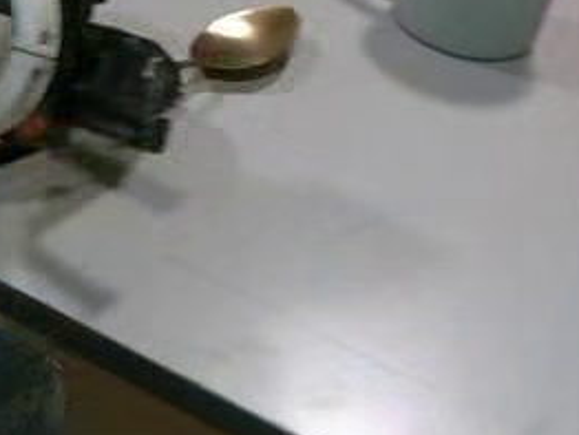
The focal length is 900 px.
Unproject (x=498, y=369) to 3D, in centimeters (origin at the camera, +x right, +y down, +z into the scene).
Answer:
(6.8, 5.0, 28.9)

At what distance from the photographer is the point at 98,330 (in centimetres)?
27.9

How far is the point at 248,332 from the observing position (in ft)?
0.947

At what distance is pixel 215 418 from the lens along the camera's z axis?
0.270 metres

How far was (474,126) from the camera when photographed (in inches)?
15.58

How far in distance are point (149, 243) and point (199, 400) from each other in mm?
67

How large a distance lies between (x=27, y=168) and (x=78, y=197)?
0.084 feet

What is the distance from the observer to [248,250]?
318 millimetres

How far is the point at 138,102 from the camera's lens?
322mm

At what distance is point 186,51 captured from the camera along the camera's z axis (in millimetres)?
410

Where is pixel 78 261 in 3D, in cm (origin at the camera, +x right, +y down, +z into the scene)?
(-7.1, 1.5, 30.1)

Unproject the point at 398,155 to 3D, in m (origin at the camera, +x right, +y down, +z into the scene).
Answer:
(0.045, -0.025, 0.374)

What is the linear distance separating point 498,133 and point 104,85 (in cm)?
17.3

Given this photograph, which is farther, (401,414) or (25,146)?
(25,146)

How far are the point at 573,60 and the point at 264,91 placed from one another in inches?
6.50

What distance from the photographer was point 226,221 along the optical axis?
0.329 m

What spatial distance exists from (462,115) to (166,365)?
0.195m

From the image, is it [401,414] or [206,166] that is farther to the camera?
[206,166]

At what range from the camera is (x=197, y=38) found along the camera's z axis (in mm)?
400

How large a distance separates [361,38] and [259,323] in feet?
0.639
